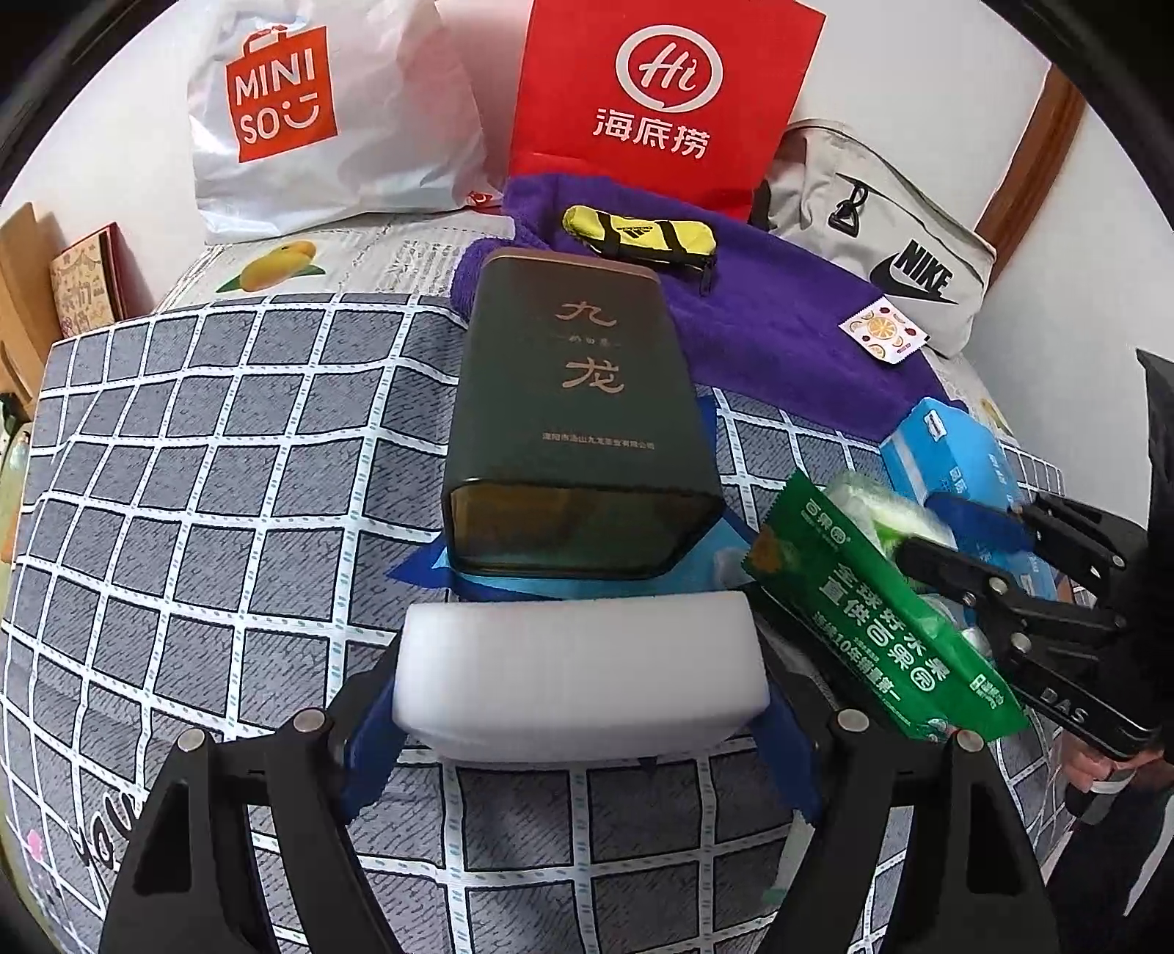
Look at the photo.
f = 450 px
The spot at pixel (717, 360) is 2.0 centimetres above the work surface.
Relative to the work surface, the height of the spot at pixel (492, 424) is 5.8 centimetres.
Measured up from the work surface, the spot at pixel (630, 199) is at 2.9 centimetres.
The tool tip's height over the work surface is 2.1 centimetres.
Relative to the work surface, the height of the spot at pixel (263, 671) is 0.0 centimetres.
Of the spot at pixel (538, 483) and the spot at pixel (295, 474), the spot at pixel (538, 483) is higher.
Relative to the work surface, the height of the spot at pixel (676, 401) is 5.8 centimetres.
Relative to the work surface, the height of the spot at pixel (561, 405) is 5.9 centimetres.
